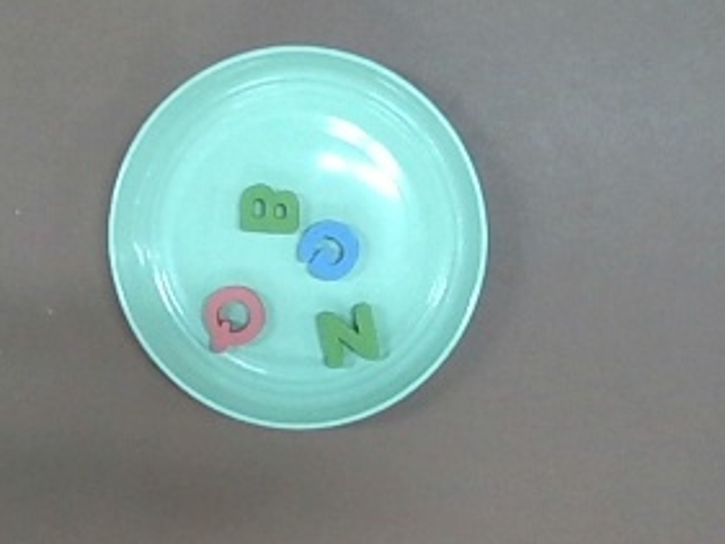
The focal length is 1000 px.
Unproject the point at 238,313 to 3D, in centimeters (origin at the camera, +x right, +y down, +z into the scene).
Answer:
(-6.8, 2.3, 54.9)

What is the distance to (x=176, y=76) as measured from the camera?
54.6 cm

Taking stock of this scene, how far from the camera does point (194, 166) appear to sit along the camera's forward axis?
21.46 inches

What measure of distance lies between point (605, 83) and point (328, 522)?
28.1 centimetres

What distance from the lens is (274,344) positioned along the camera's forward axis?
552 millimetres

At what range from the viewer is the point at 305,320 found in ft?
1.81

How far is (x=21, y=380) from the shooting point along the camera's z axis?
21.99 inches

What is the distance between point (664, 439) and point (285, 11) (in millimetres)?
310

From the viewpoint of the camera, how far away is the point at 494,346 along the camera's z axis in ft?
1.81

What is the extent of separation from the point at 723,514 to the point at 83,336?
14.76 inches

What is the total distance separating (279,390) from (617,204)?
8.16 inches

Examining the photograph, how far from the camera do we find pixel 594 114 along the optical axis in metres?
0.54

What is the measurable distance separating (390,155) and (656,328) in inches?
6.78

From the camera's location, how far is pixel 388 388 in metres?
0.54

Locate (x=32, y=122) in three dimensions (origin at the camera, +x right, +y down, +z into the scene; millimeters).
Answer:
(-179, -80, 549)

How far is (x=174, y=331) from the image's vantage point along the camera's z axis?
1.787 ft

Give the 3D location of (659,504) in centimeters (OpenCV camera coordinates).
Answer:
(16.8, 13.1, 55.7)

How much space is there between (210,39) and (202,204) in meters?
0.09
